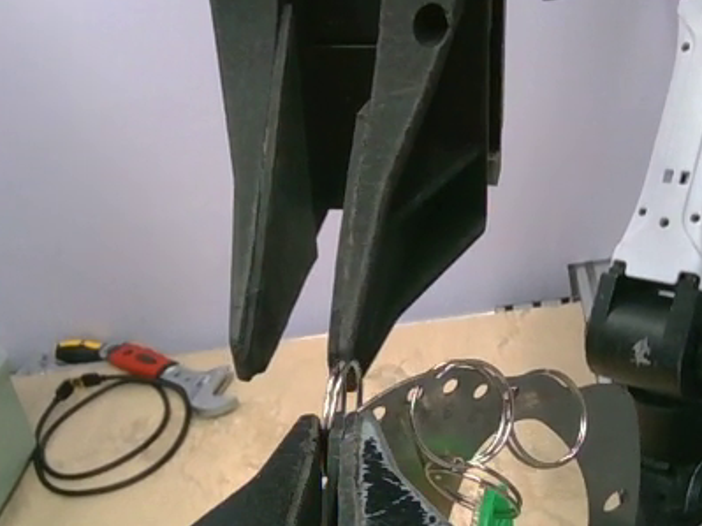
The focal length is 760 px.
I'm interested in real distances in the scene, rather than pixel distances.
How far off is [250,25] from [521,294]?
0.690 meters

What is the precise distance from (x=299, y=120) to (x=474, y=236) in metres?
0.057

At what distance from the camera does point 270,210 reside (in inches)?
6.74

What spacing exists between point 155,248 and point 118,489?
0.298 m

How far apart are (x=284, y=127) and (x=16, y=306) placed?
874 mm

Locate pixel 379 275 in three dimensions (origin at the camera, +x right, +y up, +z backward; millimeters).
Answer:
(6, -3, -166)

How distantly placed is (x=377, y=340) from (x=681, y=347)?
0.327 meters

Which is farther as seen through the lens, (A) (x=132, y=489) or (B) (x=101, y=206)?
(B) (x=101, y=206)

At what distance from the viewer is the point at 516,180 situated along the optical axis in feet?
2.522

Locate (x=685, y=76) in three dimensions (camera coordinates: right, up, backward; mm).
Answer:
(207, 115, -464)

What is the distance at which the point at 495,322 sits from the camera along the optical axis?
29.95 inches

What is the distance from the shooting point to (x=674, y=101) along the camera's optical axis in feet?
1.532

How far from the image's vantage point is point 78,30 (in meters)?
0.765

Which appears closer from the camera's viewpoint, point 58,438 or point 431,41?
point 431,41

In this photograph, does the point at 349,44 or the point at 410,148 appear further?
the point at 349,44

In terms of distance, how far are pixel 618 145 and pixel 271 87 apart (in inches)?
24.84

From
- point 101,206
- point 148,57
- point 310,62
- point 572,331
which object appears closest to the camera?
point 310,62

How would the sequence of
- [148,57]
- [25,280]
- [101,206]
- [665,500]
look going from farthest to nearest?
[25,280] → [101,206] → [148,57] → [665,500]

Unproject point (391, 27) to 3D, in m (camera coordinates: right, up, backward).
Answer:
(0.009, 0.052, -0.169)

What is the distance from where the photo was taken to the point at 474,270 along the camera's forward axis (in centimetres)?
82.2

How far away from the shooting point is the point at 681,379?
0.437 metres

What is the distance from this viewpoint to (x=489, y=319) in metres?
0.772

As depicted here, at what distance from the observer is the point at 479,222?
8.25 inches
